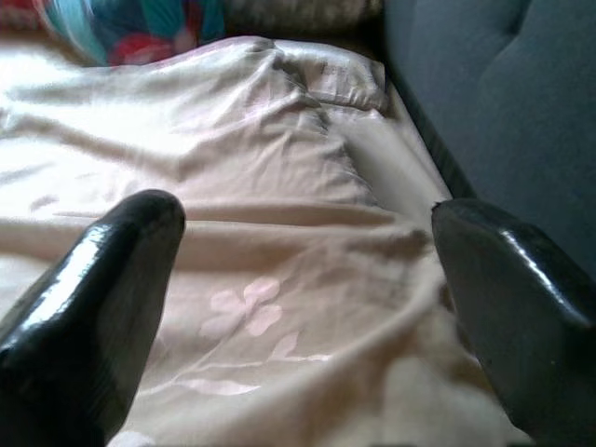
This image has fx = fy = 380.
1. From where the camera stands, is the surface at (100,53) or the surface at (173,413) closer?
The surface at (173,413).
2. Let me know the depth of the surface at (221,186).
274 mm.
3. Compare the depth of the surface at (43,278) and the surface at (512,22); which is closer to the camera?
The surface at (43,278).
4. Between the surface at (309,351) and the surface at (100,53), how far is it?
621 mm.
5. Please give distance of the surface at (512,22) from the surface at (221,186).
312 mm.
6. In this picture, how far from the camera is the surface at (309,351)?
169 mm.
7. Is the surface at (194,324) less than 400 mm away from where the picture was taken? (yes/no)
Yes.
